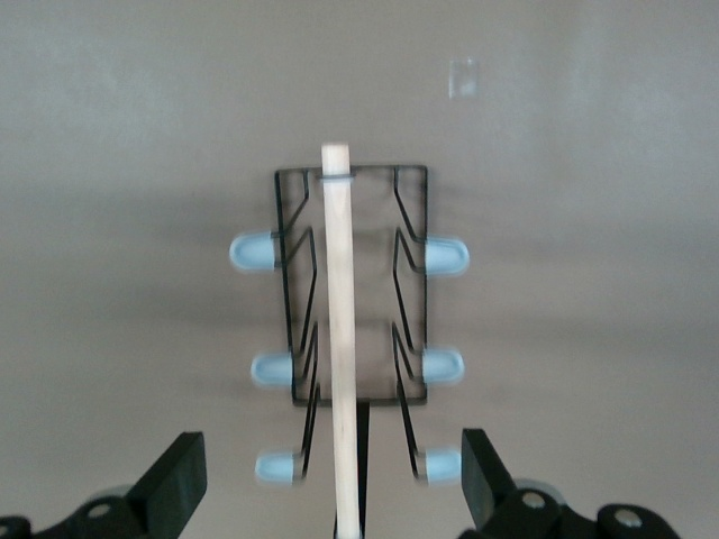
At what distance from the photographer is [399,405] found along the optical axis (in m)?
0.431

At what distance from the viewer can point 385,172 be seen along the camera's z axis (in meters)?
0.374

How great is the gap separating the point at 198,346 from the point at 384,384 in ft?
0.605

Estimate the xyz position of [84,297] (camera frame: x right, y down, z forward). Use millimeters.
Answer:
(-264, 21, 409)

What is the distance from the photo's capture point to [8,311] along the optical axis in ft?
1.360

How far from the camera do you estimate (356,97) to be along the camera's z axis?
14.14 inches

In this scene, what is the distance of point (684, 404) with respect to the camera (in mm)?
424

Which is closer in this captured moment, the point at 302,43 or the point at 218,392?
the point at 302,43

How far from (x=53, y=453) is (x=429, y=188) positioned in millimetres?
471

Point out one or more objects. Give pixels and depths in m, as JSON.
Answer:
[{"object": "holder", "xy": [420, 303], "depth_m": 0.403}]

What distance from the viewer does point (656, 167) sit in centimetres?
36.8

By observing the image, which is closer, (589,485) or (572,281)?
(572,281)

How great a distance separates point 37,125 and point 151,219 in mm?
120

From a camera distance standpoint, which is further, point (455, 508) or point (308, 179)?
point (455, 508)

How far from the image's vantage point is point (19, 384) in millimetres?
434

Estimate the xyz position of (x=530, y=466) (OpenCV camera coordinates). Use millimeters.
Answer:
(173, 198, 446)

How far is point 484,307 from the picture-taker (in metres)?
0.403

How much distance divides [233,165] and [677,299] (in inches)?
16.52
